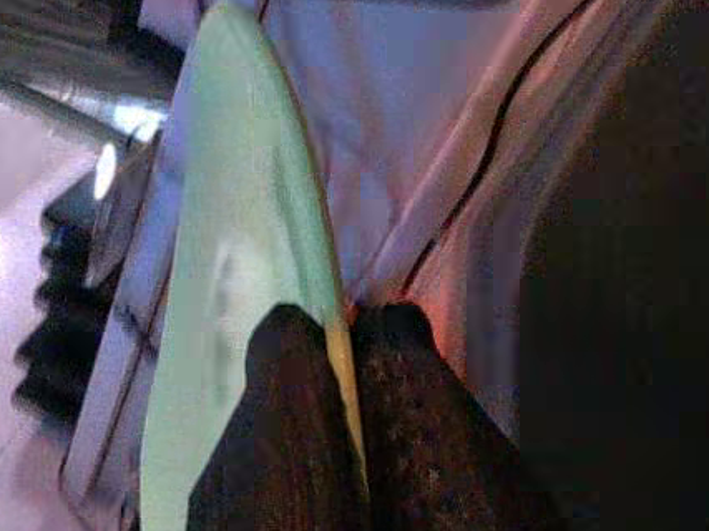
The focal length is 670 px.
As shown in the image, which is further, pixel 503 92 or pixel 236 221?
pixel 503 92

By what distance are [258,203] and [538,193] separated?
0.256 m

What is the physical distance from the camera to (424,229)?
53.4cm

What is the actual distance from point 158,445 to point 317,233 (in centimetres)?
14.7

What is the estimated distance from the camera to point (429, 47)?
1.510ft

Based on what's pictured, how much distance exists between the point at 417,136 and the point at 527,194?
133 mm

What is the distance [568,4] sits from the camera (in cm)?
41.4

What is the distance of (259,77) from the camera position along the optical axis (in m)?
0.147

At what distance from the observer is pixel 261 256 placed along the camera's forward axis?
6.37 inches

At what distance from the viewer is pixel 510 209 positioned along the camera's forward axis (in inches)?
16.01

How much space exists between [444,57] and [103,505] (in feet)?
2.446

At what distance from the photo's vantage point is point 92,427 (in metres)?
0.803

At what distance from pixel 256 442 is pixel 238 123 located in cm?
11.1

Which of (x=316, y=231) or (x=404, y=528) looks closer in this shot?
(x=404, y=528)

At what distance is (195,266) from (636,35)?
0.264m

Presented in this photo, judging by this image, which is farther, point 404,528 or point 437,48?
point 437,48

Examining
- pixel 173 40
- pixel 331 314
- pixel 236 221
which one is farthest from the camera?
pixel 173 40

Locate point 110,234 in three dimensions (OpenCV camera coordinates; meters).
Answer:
(-0.223, -0.028, 0.593)

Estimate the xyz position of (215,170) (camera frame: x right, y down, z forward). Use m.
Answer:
(-0.039, -0.027, 0.185)

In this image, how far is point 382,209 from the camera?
54.5 centimetres

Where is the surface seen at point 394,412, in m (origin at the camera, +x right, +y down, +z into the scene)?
(0.004, 0.016, 0.073)

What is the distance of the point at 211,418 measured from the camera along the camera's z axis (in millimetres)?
184

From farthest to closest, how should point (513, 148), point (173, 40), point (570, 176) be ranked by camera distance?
point (173, 40)
point (513, 148)
point (570, 176)
